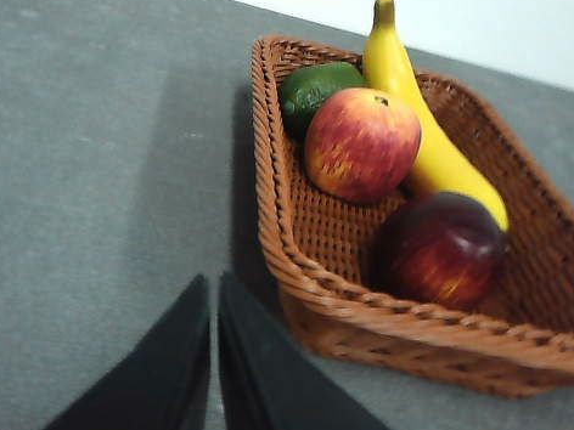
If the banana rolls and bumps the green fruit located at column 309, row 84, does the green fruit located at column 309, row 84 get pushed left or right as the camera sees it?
left
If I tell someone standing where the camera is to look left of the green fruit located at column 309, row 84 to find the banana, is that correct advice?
no
